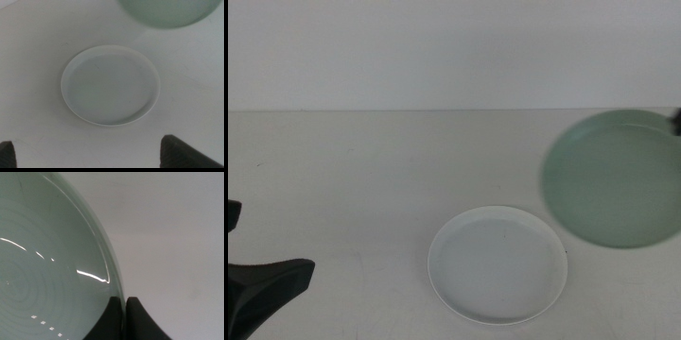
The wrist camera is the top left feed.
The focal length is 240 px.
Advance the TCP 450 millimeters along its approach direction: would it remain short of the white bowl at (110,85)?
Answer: No
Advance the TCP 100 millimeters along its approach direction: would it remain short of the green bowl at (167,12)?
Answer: Yes
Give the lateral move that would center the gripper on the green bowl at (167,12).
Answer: Right: 13.2 centimeters
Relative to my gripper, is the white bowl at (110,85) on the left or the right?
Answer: Right
